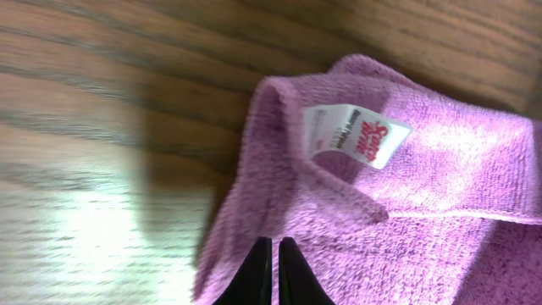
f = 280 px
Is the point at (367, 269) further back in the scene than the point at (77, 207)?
yes
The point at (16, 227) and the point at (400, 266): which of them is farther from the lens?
point at (400, 266)
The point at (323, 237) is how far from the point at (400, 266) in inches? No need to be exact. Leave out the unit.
2
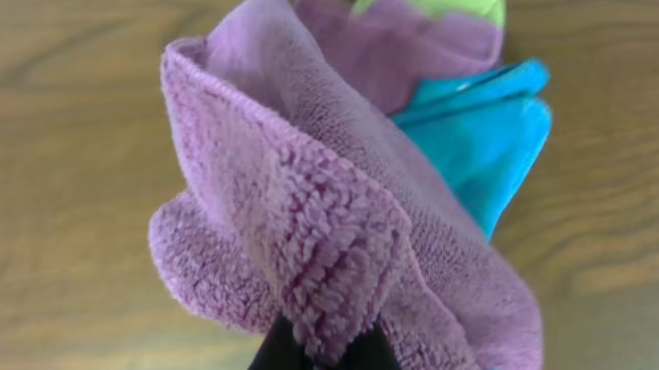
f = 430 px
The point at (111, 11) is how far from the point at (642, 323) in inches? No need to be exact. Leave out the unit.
19
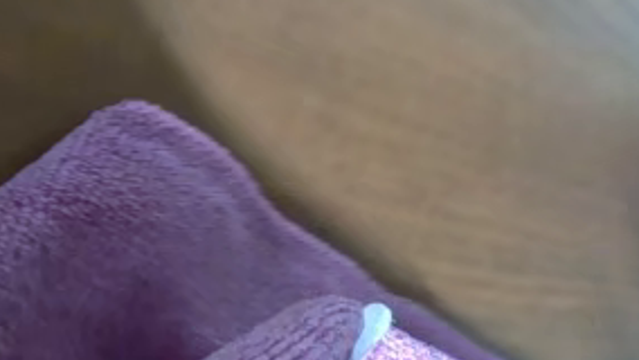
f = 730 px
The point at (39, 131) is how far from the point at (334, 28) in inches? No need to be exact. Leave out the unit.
4
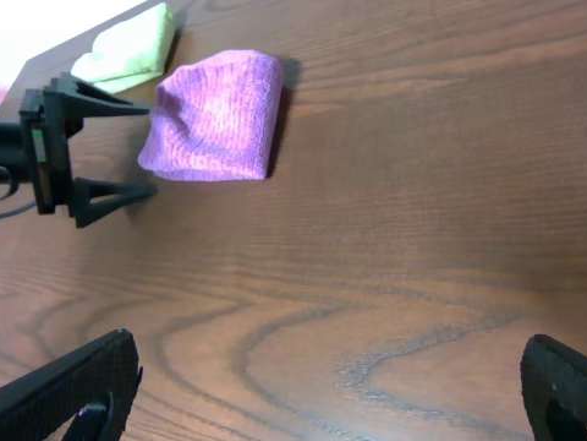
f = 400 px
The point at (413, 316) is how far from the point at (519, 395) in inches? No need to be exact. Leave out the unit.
3
